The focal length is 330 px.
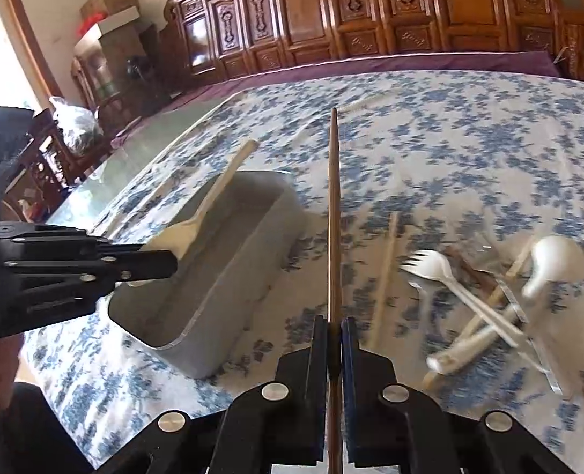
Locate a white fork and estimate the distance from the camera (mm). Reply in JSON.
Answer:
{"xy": [435, 274], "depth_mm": 220}

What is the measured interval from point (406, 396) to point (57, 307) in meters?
0.14

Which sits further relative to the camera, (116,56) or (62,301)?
(116,56)

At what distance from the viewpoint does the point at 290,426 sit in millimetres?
70

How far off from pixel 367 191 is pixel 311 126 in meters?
0.22

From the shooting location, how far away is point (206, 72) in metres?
1.70

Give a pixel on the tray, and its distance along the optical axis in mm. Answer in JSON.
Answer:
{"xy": [207, 314], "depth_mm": 234}

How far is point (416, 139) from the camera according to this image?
39.6cm

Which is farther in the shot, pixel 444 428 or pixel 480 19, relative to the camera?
pixel 480 19

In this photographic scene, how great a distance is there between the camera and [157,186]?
0.55 metres

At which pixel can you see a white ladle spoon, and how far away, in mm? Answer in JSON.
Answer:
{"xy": [545, 271], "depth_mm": 186}

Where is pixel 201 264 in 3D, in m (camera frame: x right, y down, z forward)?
(-0.101, 0.029, 0.355)

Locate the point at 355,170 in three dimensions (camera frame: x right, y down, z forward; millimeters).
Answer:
(75, -80, 388)

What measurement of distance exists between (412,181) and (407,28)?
3.520ft

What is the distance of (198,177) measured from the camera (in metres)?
0.52

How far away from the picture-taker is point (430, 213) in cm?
29.5

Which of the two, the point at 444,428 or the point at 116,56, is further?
the point at 116,56

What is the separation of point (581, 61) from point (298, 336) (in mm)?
936

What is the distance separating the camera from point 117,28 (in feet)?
5.09

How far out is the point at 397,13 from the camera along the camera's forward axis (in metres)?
1.02

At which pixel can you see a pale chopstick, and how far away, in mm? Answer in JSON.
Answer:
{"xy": [387, 276], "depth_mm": 260}
